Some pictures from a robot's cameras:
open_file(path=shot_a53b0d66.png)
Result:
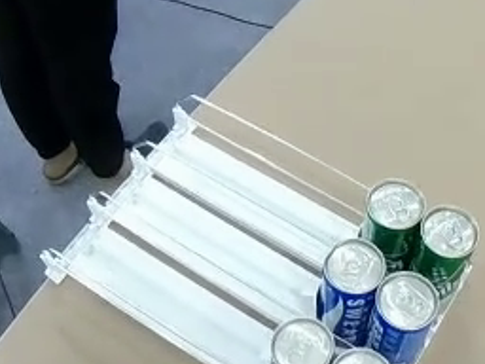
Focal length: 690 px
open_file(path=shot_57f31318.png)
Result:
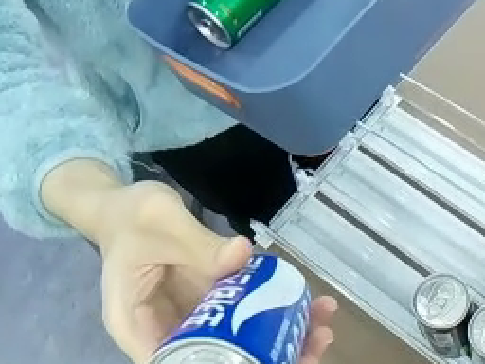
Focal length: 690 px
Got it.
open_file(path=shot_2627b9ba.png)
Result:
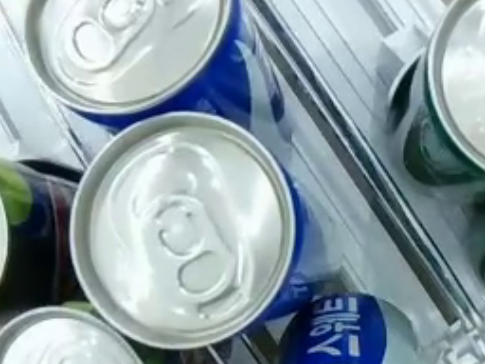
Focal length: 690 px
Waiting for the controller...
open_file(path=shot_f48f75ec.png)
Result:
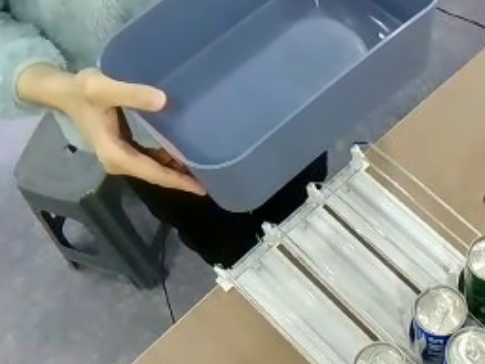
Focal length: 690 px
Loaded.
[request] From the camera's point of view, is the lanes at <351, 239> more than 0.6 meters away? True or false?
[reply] True
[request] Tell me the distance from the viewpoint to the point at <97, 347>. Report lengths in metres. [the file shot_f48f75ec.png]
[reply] Approx. 1.800 meters
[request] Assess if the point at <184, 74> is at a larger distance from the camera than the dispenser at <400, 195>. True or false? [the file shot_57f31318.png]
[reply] False
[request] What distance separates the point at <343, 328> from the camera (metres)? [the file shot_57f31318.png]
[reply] Approx. 0.703 meters
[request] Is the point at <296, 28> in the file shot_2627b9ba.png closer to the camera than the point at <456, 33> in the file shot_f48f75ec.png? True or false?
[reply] True
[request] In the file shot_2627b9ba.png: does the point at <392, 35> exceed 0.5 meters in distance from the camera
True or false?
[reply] False
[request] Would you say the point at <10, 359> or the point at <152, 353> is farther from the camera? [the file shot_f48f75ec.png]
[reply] The point at <10, 359>
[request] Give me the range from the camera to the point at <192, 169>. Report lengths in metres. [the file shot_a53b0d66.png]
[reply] Approx. 0.776 meters
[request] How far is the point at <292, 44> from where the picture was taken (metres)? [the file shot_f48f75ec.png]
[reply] Approx. 0.715 meters
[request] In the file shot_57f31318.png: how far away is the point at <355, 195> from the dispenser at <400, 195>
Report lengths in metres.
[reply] Approx. 0.052 meters
